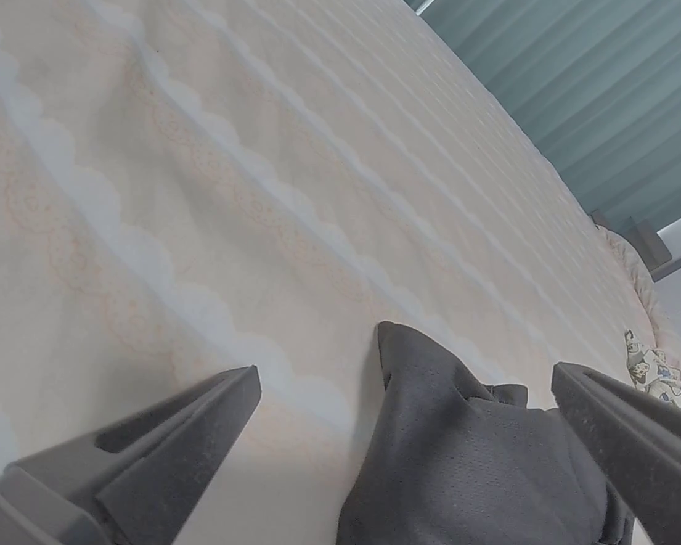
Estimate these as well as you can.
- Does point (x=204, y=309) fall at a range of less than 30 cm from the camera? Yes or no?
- Yes
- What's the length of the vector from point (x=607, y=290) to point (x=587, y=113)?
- Roughly 100.0 cm in a straight line.
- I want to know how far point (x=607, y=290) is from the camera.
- The depth is 62.0 cm.
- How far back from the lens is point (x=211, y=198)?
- Somewhere near 13.7 cm.
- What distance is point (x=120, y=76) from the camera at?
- Roughly 12.6 cm.
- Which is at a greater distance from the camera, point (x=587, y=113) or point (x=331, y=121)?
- Point (x=587, y=113).
